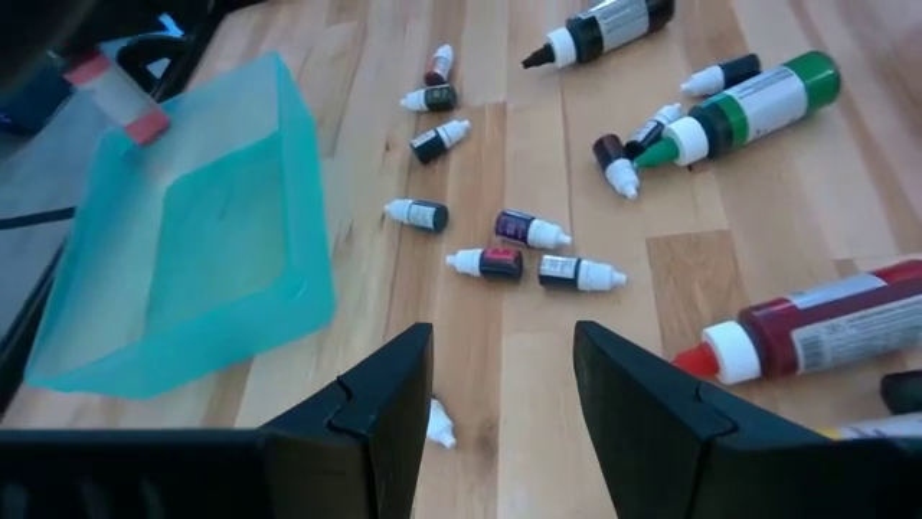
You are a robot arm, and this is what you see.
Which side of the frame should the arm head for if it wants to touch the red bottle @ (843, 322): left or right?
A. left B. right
B.
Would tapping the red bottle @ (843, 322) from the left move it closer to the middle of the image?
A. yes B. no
B.
